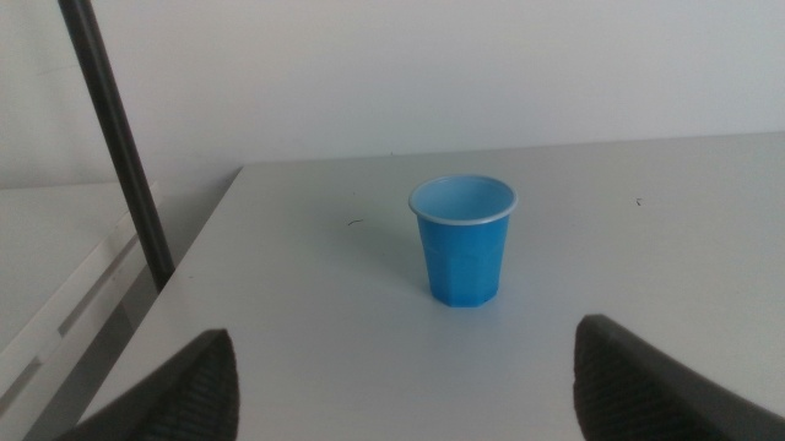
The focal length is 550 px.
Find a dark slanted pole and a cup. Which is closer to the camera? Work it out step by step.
Dark slanted pole: pixel (119, 140), depth ≈ 45.4 cm
Cup: pixel (463, 239), depth ≈ 35.2 cm
Compare the depths: 35.2 < 45.4
Closer to the camera: cup
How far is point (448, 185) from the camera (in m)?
0.400
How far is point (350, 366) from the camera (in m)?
0.348
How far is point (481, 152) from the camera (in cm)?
63.7
